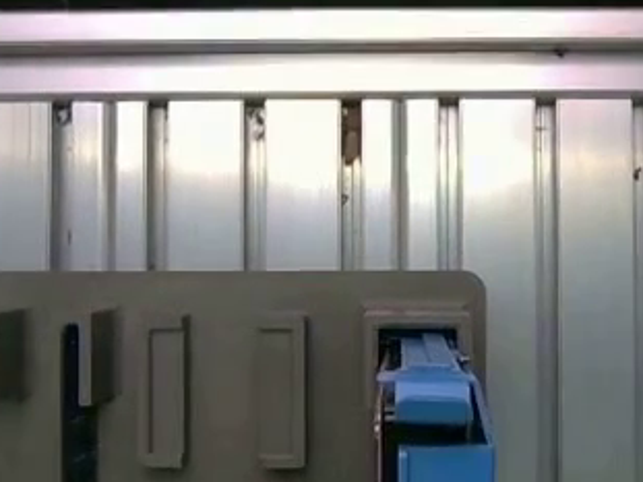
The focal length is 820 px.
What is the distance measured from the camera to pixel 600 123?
32.8 cm

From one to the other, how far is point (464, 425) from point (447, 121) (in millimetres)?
186

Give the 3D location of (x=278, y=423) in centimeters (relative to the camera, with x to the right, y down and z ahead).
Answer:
(-1.6, 7.0, 32.0)

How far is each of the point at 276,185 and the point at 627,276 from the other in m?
0.148

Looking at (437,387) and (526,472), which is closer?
(437,387)

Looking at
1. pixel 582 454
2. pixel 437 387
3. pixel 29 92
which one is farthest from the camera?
pixel 29 92

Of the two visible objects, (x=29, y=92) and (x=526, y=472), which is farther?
(x=29, y=92)

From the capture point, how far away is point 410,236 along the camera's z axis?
1.092 ft

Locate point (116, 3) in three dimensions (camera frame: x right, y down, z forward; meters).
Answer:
(-0.292, -0.343, 1.205)

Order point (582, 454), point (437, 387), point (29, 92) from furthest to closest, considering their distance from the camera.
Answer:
point (29, 92)
point (582, 454)
point (437, 387)

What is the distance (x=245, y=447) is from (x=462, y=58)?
0.588 ft

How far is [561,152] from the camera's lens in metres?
0.329

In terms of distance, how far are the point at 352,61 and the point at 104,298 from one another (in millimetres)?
138

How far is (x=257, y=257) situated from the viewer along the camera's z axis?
0.340m

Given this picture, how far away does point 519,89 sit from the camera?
330mm

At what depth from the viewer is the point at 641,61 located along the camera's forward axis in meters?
0.326

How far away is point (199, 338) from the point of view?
33.0cm

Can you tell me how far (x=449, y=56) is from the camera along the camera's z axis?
33.4 cm

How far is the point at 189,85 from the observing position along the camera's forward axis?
0.343 meters

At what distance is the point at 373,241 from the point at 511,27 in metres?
0.104

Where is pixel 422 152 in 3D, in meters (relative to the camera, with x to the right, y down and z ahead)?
(0.042, -0.036, 0.334)

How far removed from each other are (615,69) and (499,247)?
0.088 metres
